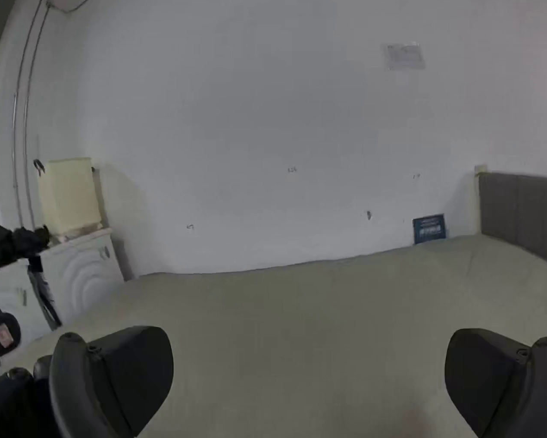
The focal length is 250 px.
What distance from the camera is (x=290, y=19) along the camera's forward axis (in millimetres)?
1028

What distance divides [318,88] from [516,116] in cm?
116.9

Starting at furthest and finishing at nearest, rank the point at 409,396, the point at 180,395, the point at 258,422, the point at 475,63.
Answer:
the point at 475,63
the point at 180,395
the point at 258,422
the point at 409,396

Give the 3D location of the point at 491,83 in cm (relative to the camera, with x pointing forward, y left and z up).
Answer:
(83.3, -117.1, 75.7)

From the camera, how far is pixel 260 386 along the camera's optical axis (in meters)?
0.459

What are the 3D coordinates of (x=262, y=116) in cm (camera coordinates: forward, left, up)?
(116.5, 6.7, 51.2)

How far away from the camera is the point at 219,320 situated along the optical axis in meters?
0.780

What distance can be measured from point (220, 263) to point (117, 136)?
109.2cm

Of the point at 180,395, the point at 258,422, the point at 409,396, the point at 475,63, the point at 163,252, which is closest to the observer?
the point at 409,396

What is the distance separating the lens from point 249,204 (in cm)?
126.5

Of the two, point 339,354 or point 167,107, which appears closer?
point 339,354

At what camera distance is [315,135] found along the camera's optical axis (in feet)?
3.695

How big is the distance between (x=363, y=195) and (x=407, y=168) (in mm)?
266

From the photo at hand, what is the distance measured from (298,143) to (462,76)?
97.9 cm

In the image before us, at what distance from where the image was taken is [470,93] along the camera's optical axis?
88.7 centimetres

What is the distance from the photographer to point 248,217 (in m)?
1.279

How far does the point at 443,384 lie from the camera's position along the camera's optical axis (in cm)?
31.4

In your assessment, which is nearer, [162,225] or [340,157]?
[340,157]

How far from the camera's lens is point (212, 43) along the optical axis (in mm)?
1142

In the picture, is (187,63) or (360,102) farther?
(187,63)

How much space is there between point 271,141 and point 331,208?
444mm

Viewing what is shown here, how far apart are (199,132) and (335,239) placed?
91.7cm

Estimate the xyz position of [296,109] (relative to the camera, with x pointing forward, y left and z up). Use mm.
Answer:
(1121, -100, 536)
